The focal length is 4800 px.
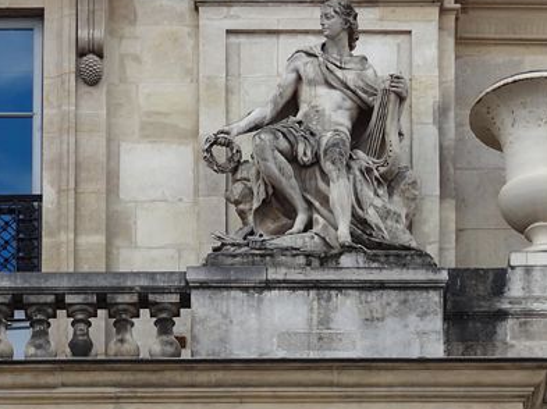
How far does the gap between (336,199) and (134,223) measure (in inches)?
81.8

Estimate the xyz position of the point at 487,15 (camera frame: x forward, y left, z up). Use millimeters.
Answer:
(32347, -1444, 1271)

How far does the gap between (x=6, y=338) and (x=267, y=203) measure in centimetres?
197

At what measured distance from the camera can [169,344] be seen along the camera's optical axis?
29.1m

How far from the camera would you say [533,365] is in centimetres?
2870

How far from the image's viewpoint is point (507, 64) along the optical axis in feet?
106

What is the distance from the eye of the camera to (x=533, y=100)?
30.2 metres

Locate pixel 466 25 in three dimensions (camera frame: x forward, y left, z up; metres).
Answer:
(32.28, -1.30, 1.20)

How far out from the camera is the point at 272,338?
2912cm

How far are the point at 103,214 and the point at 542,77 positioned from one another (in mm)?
3194

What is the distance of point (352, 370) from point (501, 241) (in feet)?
10.6

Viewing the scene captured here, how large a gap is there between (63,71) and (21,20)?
590 mm

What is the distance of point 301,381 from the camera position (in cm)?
2875

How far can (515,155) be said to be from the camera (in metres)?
30.3

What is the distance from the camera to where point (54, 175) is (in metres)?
31.5

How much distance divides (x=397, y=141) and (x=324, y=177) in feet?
2.60

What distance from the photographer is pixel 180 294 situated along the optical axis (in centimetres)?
2924

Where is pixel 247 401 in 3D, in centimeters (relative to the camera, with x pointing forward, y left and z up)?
(2880, 16, -118)
